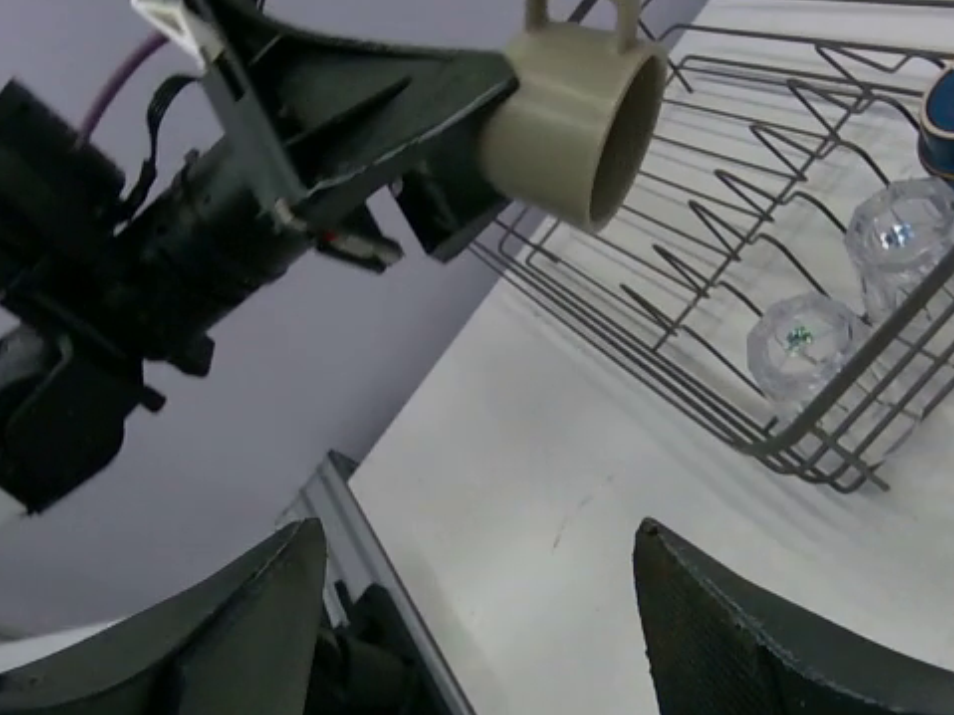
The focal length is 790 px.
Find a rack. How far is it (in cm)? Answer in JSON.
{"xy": [787, 122], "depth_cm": 53.7}
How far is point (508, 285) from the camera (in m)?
0.693
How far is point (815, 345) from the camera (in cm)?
33.2
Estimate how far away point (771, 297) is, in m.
0.480
